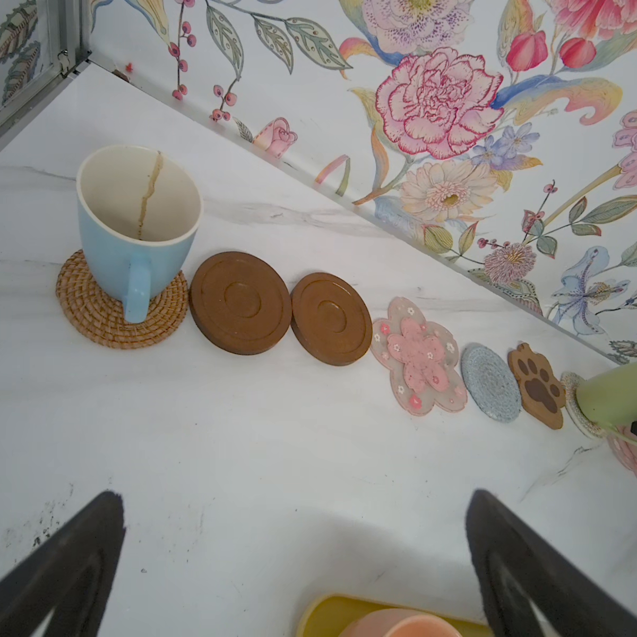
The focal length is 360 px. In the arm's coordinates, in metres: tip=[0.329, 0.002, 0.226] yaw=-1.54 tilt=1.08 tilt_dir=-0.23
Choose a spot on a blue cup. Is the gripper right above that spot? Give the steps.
Blue cup: at (132, 221)
Going straight down, the gripper lands at: (162, 538)
Offset right in the image: about -0.072 m
Offset up in the image: about 0.224 m
Image right, in the arm's axes = (cos(yaw), sin(yaw)) = (cos(-1.54), sin(-1.54)) = (0.031, -1.000)
Image up, in the arm's axes = (-sin(yaw), cos(yaw)) = (1.000, 0.031)
Move = offset right * image right + offset up * image up = -0.072 * (0.031, -1.000) + 0.224 * (1.000, 0.031) = (0.222, 0.079) m
New position = tip + move = (0.329, 0.002) + (0.222, 0.079) = (0.551, 0.081) m
Distance to move = sqrt(0.222^2 + 0.079^2) = 0.236 m
Lined up (within 0.02 m)? 0.236 >= 0.02, so no
